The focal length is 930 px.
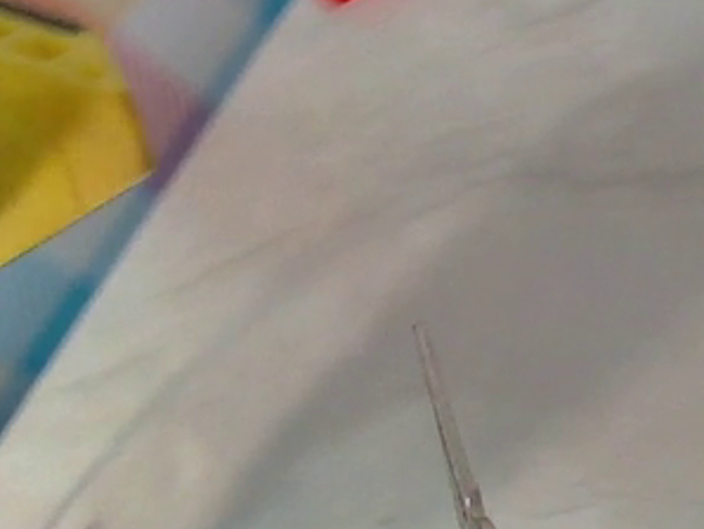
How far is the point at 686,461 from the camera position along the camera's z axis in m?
0.322

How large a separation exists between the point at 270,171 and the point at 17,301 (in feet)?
0.856

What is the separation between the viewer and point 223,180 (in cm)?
66.7

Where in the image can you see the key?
[457, 461]

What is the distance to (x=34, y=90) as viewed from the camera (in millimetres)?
182

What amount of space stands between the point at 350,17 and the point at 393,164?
6.69 inches

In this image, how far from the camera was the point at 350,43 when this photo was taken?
63.8 cm

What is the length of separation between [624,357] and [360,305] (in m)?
0.169

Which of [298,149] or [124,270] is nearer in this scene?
[298,149]

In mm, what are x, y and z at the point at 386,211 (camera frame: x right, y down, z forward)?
(20, -30, 519)

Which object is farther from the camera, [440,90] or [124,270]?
[124,270]

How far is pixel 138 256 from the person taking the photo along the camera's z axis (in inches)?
27.45

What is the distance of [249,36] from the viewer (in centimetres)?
80.5

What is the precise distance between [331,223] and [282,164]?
0.299ft

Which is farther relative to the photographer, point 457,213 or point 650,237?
point 457,213

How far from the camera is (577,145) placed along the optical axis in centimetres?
43.9

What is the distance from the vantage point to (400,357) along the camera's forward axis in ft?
1.490

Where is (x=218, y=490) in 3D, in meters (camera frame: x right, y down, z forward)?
(-0.068, 0.118, 0.503)
